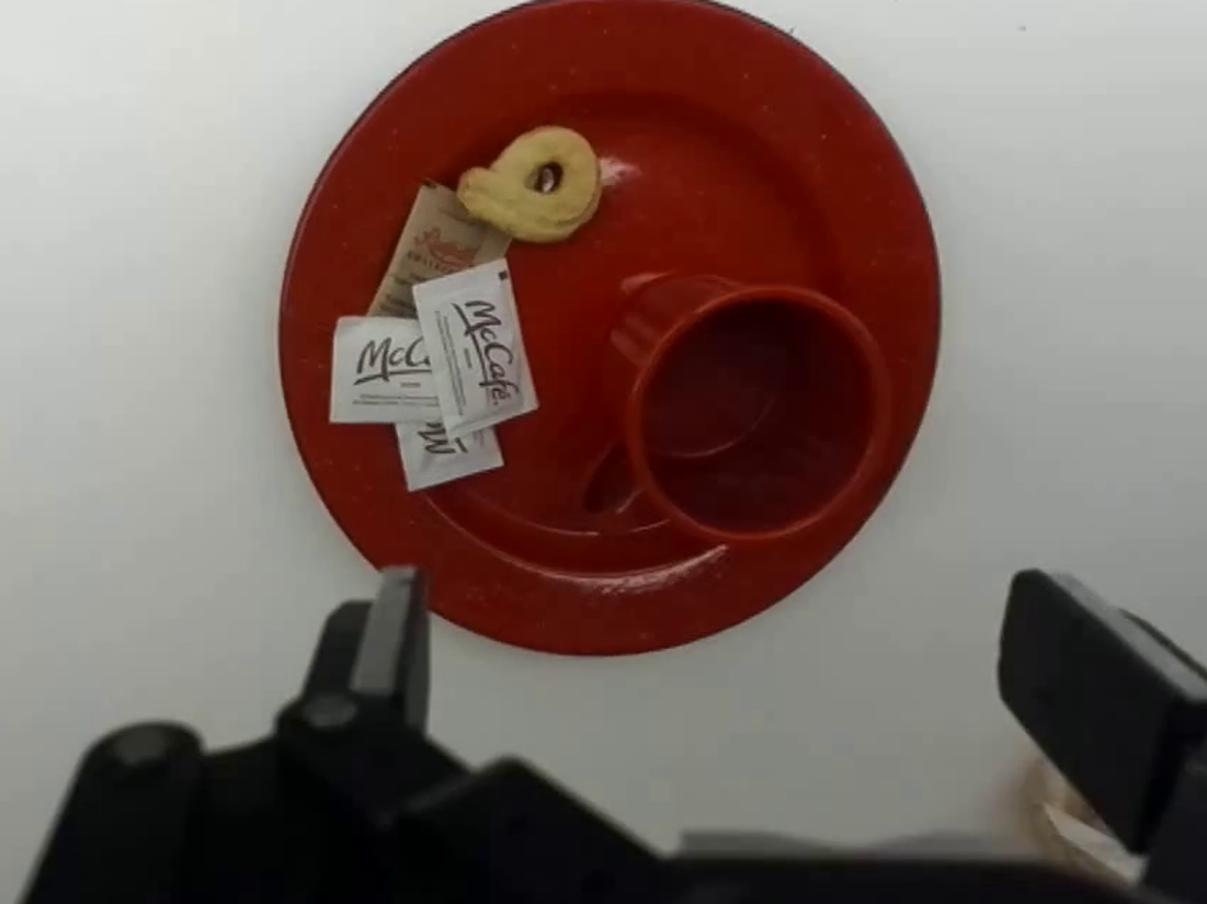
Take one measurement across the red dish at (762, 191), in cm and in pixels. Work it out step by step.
Actual size: about 25.9 cm
Edges: (356, 125), (867, 518)
Size in the image = sqrt((867 - 356)^2 + (518 - 125)^2) = 645 px
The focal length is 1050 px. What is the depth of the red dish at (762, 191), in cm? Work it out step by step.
Depth = focal length * actual size / size in the image = 1050 * 25.9 / 645 = 42.2 cm
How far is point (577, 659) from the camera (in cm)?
47.0
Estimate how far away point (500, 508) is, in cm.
44.1
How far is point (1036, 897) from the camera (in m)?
0.09
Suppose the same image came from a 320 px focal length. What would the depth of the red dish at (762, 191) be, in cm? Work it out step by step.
Depth = focal length * actual size / size in the image = 320 * 25.9 / 645 = 12.8 cm
